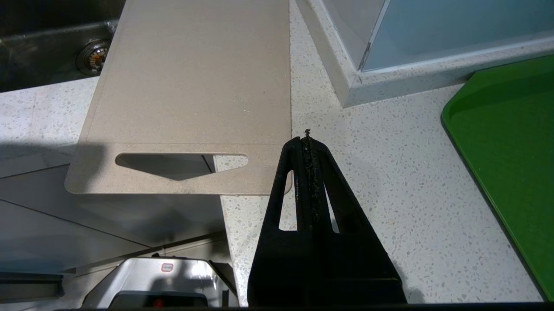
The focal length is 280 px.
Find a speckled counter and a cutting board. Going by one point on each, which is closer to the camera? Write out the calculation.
Speckled counter: pixel (389, 173), depth ~ 30.1 cm
Cutting board: pixel (194, 87), depth ~ 35.0 cm
Depths: 30.1 < 35.0
Answer: speckled counter
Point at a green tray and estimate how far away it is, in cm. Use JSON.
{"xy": [510, 142], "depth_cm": 33.1}
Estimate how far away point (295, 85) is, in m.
0.352
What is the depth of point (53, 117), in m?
0.341
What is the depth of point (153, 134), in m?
0.326
